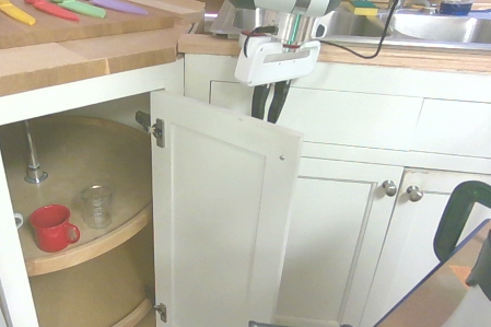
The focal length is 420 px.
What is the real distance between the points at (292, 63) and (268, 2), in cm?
18.3
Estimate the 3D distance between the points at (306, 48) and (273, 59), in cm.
9.6
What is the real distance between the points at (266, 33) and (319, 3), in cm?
11.9
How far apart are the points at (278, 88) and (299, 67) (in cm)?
5.3
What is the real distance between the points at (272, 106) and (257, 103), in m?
0.059
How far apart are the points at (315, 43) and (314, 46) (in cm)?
1.6
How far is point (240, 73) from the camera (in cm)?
70.7
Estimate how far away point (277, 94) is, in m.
0.807
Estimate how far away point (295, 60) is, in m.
0.769
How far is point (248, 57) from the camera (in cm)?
69.1
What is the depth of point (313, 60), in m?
0.808
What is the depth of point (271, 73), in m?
0.735
